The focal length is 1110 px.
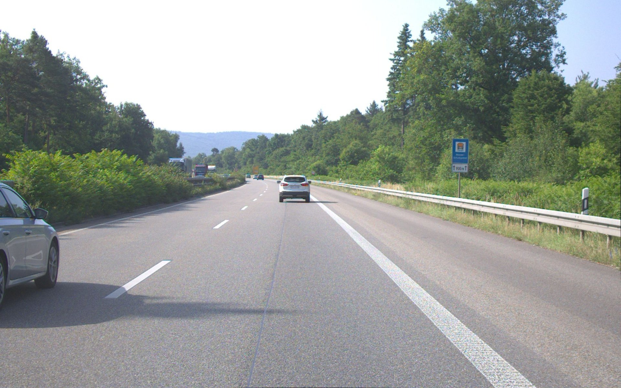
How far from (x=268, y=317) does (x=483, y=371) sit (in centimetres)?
357

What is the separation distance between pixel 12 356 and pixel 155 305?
3.63m

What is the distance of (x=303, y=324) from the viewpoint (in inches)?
441

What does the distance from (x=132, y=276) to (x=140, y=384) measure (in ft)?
28.0

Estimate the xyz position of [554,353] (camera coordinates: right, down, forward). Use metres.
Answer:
(2.12, 1.39, 9.54)

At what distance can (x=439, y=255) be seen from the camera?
21.0 metres

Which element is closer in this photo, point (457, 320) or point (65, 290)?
point (457, 320)

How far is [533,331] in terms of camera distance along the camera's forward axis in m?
10.9

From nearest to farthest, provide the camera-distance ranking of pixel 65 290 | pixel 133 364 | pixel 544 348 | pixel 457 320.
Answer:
pixel 133 364, pixel 544 348, pixel 457 320, pixel 65 290

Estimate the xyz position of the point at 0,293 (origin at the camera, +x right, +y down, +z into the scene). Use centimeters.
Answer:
(-329, 109, 1184)

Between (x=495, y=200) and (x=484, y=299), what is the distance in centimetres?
2055

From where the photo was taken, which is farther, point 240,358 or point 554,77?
point 554,77

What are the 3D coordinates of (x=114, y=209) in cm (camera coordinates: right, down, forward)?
(-704, 71, 4029)

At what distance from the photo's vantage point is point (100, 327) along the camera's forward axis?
11034mm

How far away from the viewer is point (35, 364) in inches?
346

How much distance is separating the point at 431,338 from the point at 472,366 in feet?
4.66

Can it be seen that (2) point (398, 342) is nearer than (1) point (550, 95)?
Yes

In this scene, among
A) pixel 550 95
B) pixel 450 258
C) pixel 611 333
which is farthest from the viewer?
pixel 550 95

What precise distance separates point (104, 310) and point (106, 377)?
413 cm

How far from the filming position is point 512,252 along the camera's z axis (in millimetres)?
22079

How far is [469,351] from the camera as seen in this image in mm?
9603

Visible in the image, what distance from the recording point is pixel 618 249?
2000cm

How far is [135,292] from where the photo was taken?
47.0 ft
